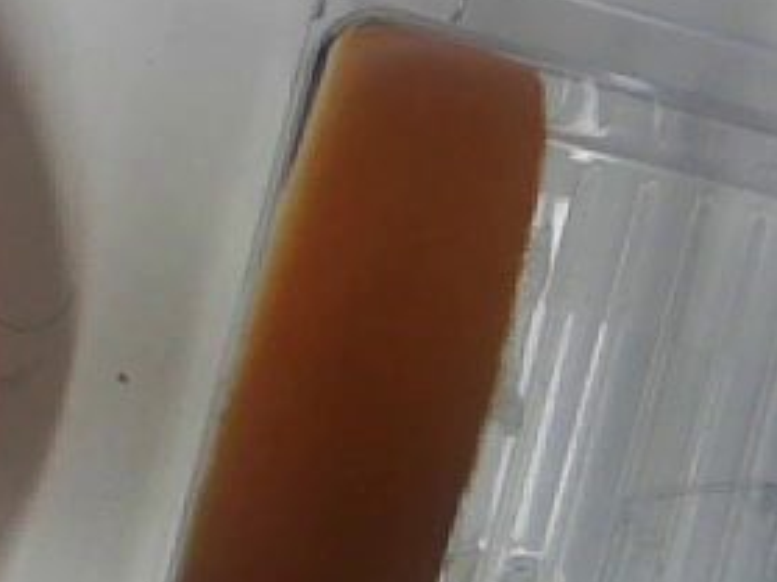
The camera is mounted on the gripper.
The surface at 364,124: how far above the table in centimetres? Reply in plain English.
The surface at 364,124 is 12.1 centimetres above the table.
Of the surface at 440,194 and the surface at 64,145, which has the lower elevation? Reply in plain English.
Of the surface at 440,194 and the surface at 64,145, the surface at 64,145 is lower.
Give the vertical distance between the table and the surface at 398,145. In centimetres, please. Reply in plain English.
The surface at 398,145 is 12.4 centimetres above the table.
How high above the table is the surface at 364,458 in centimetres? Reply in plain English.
Relative to the table, the height of the surface at 364,458 is 13.7 centimetres.
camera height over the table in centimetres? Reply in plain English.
The lens's height over the table is 24.8 centimetres.
